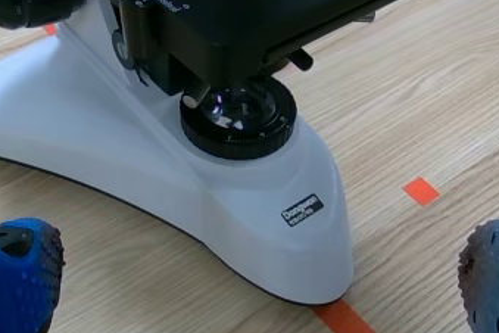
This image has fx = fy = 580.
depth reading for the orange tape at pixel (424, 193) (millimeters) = 401
